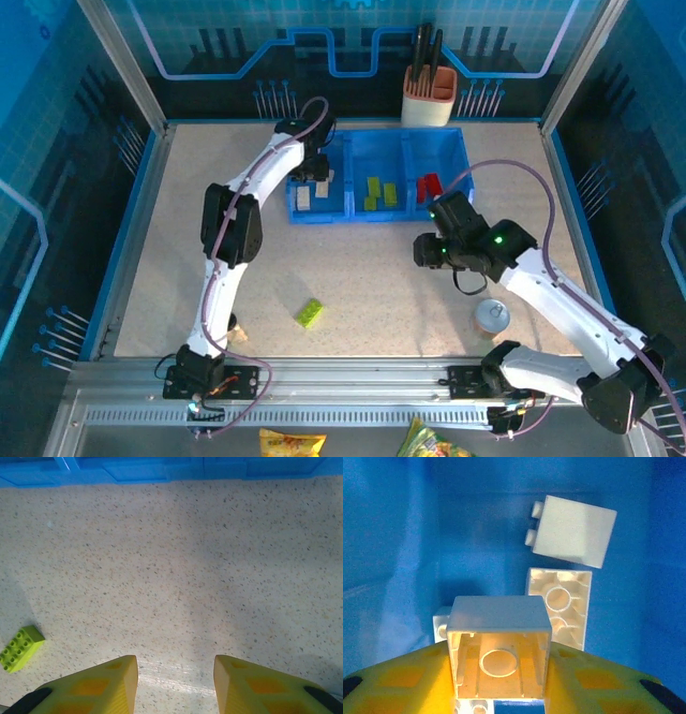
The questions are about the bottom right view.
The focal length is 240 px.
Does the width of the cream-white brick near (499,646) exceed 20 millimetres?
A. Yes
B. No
A.

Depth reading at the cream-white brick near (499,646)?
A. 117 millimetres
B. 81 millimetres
B.

